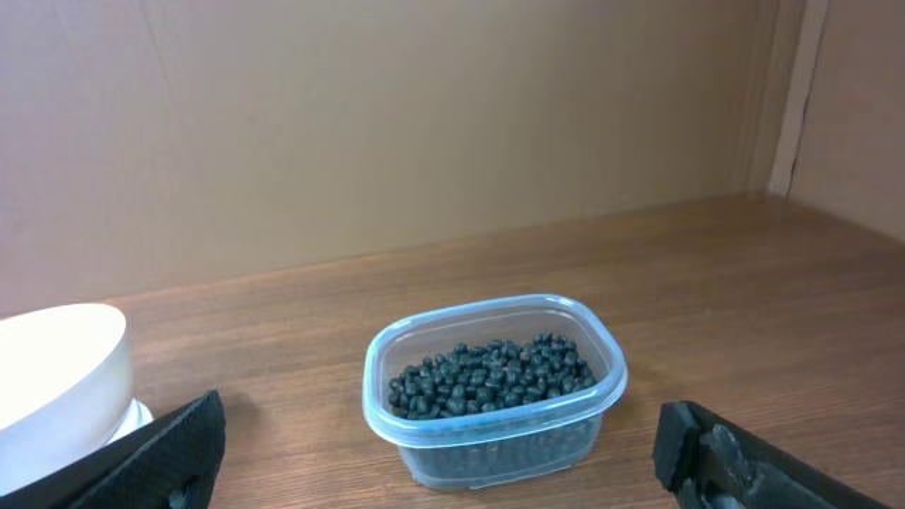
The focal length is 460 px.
### Tell me the sideways distance I'd have to cover to line up with the white bowl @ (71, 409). Use cm.
22.6 left

### Along the gripper's forward direction, how far do the fingertips have left to the white bowl? Use cm. Digits only.
13.5

